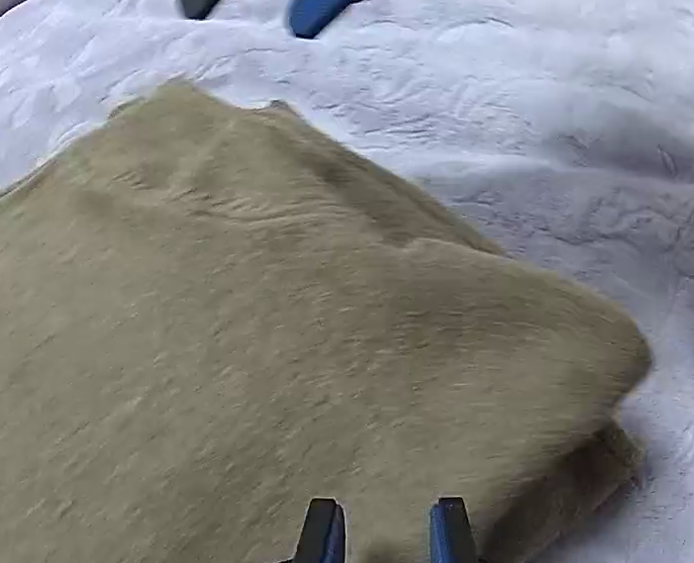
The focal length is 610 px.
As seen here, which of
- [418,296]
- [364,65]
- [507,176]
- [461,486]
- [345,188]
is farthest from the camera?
[364,65]

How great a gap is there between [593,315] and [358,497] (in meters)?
0.080

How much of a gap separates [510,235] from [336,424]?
0.387 ft

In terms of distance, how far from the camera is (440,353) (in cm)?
15.8

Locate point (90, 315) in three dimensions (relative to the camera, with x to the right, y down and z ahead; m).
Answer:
(-0.085, 0.009, 0.189)

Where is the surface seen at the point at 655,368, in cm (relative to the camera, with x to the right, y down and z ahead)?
(11.0, 2.9, 19.4)

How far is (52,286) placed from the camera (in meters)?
0.199

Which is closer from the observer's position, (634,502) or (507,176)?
(634,502)

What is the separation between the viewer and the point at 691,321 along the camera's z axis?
0.658ft

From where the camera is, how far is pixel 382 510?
13.8 cm

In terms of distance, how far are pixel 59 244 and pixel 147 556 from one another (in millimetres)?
123

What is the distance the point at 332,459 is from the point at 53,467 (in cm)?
8.8

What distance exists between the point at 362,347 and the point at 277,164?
3.20 inches

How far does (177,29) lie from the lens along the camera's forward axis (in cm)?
37.2

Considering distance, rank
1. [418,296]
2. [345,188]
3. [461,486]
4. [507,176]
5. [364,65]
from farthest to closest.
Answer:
1. [364,65]
2. [507,176]
3. [345,188]
4. [418,296]
5. [461,486]

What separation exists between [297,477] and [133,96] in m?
0.275

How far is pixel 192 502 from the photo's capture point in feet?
0.486

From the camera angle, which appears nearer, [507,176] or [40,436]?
[40,436]

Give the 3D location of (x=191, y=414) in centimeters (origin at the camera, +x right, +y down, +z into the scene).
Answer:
(-4.4, 3.6, 16.2)

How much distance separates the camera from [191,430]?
159 millimetres

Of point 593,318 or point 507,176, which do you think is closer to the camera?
point 593,318

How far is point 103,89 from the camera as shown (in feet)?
1.144

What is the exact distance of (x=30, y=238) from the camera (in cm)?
21.7
